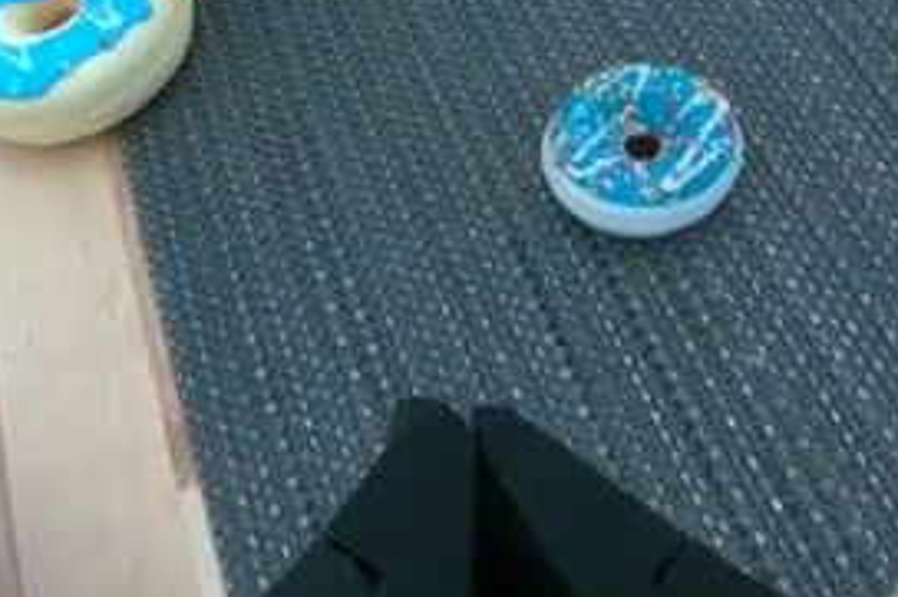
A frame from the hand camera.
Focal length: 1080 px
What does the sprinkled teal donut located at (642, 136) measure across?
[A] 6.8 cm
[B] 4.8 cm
[B]
